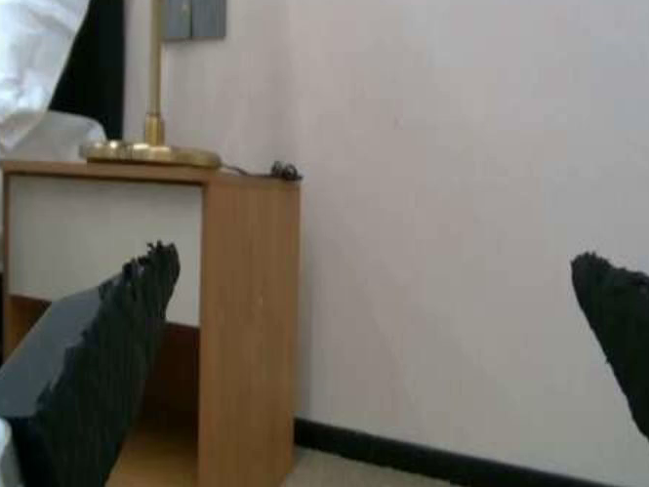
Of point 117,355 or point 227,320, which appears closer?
point 117,355

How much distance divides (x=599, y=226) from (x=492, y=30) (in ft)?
1.104

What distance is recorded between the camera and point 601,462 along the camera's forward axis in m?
0.840

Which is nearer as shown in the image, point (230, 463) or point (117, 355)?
point (117, 355)

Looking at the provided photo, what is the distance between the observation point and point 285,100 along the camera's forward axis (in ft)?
3.429

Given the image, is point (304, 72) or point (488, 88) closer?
point (488, 88)

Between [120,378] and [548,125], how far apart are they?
0.915 metres

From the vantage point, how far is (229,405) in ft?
2.374

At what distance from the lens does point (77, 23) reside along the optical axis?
1054 millimetres

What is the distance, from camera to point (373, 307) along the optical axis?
98.1cm

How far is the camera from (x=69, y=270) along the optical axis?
2.388 feet

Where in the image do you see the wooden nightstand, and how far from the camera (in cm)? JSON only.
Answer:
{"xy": [247, 321], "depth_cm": 76.9}

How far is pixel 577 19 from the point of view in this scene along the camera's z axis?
852mm

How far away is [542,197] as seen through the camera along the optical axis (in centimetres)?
87.3

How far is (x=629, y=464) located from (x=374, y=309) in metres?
0.507

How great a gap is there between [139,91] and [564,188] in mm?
954

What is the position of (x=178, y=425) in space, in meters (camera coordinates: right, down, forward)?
(-0.289, 0.271, 0.940)

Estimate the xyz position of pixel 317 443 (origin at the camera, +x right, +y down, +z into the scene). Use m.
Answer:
(-0.013, 0.324, 1.015)
